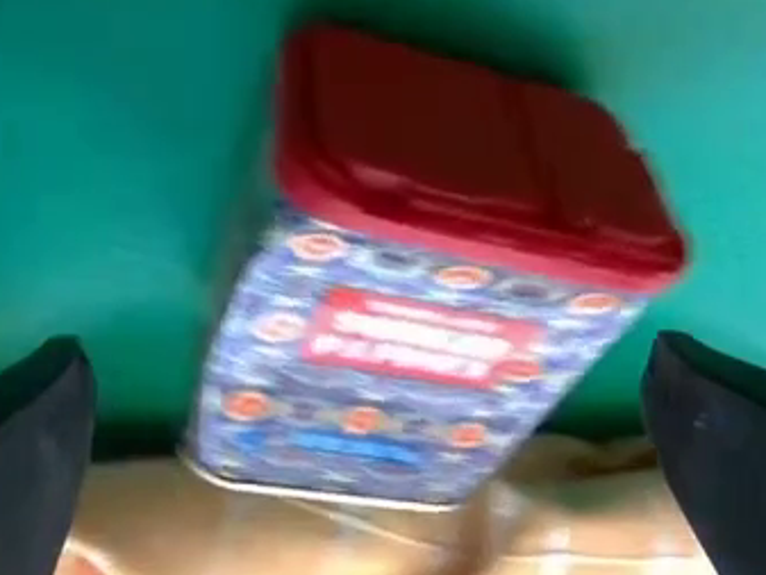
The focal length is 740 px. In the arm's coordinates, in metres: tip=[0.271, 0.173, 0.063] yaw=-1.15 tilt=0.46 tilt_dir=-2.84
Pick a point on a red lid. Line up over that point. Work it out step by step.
Red lid: pixel (458, 160)
Where the gripper would land: (368, 324)
Error right in the picture ≈ 0.013 m
Error up in the picture ≈ 0.021 m
Picture right, in the arm's axes = (cos(yaw), sin(yaw)) = (cos(-1.15), sin(-1.15)) = (0.408, -0.913)
Picture up, in the arm's axes = (-sin(yaw), cos(yaw)) = (0.913, 0.408)
Move = error right × picture right + error up × picture up = 0.013 × (0.408, -0.913) + 0.021 × (0.913, 0.408) = (0.024, -0.003) m
Goal = tip + move = (0.271, 0.173) + (0.024, -0.003) = (0.295, 0.170) m
Length of the move = √(0.024² + (-0.003)²) = 0.024 m
Already lined up (within 0.02 m)? 0.024 ≥ 0.02, so no
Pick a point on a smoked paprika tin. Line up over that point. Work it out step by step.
Smoked paprika tin: pixel (467, 248)
Where the gripper would land: (368, 324)
Error right in the picture ≈ 0.013 m
Error up in the picture ≈ 0.016 m
Picture right, in the arm's axes = (cos(yaw), sin(yaw)) = (cos(-1.15), sin(-1.15)) = (0.408, -0.913)
Picture up, in the arm's axes = (-sin(yaw), cos(yaw)) = (0.913, 0.408)
Move = error right × picture right + error up × picture up = 0.013 × (0.408, -0.913) + 0.016 × (0.913, 0.408) = (0.020, -0.005) m
Goal = tip + move = (0.271, 0.173) + (0.020, -0.005) = (0.291, 0.168) m
Length of the move = √(0.020² + (-0.005)²) = 0.021 m
Already lined up (within 0.02 m)? 0.021 ≥ 0.02, so no
